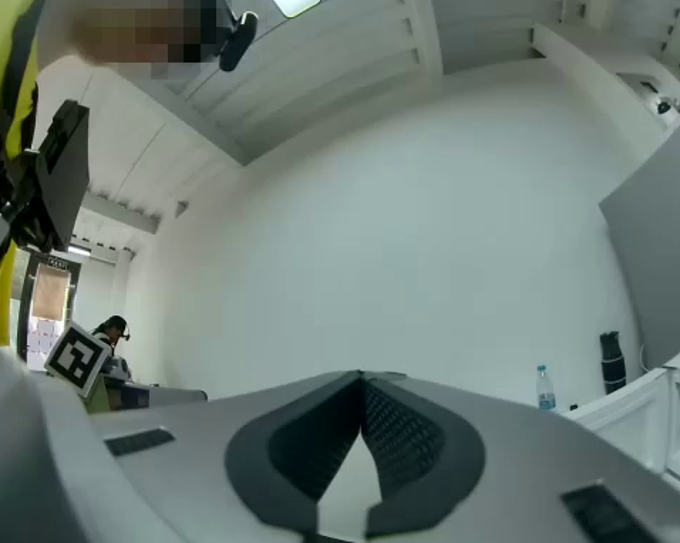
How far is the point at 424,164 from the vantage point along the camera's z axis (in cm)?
95.4

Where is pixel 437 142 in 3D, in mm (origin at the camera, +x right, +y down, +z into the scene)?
(501, -680, 950)

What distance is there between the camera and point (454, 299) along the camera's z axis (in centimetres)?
75.9

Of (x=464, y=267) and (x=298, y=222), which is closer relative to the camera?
(x=464, y=267)

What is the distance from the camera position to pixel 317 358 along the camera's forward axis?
3.121 ft

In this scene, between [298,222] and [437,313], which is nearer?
[437,313]

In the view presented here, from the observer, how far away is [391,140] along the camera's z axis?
3.545ft

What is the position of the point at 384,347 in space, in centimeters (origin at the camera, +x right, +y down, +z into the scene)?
(17.9, 31.3, 83.6)

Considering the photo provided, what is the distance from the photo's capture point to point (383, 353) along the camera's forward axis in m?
0.834

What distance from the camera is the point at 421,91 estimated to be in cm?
109.0

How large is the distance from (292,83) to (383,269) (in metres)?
1.522

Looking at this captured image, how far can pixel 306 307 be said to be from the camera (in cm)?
104.7

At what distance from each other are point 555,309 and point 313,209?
4.062 feet

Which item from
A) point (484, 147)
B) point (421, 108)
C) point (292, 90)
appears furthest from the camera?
point (292, 90)

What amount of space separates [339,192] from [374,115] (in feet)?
2.037

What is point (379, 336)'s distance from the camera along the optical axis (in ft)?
2.817

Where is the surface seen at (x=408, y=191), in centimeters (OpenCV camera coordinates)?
(32.8, -38.8, 95.7)

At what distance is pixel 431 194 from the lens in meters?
0.902

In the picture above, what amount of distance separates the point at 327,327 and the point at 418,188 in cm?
78.6

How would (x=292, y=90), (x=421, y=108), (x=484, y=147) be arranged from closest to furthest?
(x=484, y=147), (x=421, y=108), (x=292, y=90)

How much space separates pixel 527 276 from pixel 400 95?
134.9cm

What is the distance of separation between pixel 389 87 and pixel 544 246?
1.447 metres

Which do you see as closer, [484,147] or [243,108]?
[484,147]
